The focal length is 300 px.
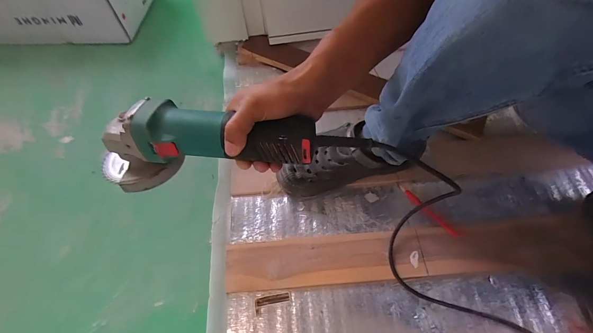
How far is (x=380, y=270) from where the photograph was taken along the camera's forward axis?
1.659 ft

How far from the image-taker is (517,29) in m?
0.189

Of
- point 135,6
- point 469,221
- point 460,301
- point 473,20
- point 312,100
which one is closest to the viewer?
point 473,20

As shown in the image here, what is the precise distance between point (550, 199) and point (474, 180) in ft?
0.430

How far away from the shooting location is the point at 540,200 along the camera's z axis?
1.824ft

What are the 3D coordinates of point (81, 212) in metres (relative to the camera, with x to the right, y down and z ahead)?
(-0.425, 0.092, 0.585)

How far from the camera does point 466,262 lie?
0.511 meters

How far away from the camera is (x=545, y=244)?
520 millimetres

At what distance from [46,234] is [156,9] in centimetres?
62.3

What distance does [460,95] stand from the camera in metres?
0.275

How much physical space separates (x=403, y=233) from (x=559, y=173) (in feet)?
1.175

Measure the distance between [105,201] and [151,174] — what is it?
0.292 m

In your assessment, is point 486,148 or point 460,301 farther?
point 486,148

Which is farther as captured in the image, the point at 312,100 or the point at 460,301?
the point at 460,301

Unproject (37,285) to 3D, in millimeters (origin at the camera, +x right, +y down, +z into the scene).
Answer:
(-481, 222, 551)

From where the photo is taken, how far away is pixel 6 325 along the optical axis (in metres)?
0.518

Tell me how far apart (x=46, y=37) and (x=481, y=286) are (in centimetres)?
117.2

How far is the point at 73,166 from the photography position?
0.643m

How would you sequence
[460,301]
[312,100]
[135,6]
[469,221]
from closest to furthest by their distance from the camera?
[312,100] < [460,301] < [469,221] < [135,6]

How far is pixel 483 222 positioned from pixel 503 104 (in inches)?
14.16

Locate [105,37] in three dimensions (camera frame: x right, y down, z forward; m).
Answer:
(-0.518, -0.352, 0.804)

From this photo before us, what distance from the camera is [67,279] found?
558 mm
